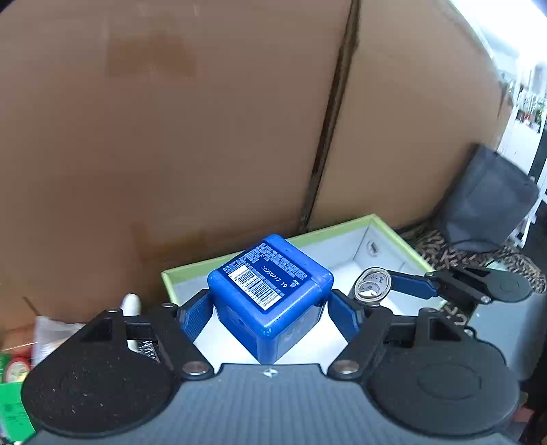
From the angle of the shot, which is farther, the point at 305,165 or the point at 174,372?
the point at 305,165

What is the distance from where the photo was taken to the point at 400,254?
29.6 centimetres

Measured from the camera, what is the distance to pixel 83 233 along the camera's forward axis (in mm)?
152

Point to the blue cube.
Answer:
(269, 294)

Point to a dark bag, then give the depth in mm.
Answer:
(485,202), 408 mm

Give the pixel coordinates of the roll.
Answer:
(372, 289)

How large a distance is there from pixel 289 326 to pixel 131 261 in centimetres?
15.2

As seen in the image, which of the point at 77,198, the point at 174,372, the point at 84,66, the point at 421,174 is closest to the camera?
the point at 174,372

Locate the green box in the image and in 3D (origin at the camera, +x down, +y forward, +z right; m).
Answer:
(177, 274), at (0.037, 0.214, -0.083)

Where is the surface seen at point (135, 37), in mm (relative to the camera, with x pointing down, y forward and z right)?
(-113, 98, -79)

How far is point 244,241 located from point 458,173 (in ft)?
1.725

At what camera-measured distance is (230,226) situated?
231 mm

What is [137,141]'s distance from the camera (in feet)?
0.464

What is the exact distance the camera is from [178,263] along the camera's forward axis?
22.2cm

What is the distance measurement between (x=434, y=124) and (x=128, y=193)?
395mm

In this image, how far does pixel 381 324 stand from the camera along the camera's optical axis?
3.18 inches

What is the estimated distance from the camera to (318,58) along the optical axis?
6.65 inches

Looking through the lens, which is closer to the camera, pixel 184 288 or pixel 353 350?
pixel 353 350

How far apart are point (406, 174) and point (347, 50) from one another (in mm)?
223

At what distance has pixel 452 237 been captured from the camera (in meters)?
0.475

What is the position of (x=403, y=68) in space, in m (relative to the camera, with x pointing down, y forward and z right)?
(-0.178, 0.207, 0.143)
